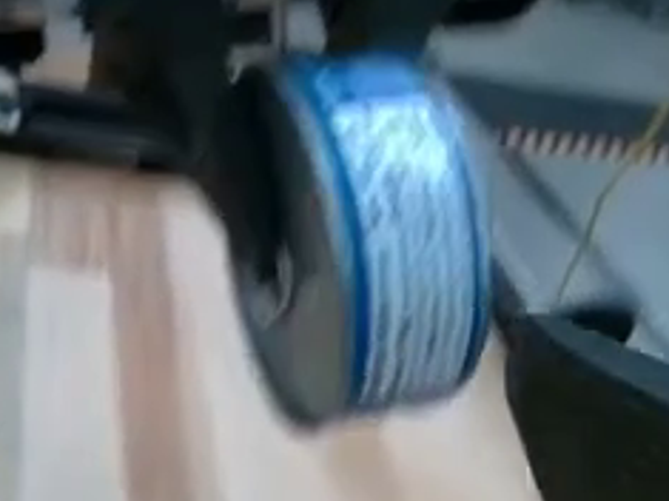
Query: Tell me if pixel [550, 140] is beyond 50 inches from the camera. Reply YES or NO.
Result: YES
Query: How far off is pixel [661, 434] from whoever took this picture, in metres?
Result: Its depth is about 0.086 metres.
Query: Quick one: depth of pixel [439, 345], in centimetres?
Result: Estimated at 19.0 centimetres.
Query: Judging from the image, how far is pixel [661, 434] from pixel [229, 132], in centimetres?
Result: Roughly 13.8 centimetres in a straight line.
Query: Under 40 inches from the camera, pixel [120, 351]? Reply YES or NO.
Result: YES
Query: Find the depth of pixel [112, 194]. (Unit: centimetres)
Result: About 55.4 centimetres.
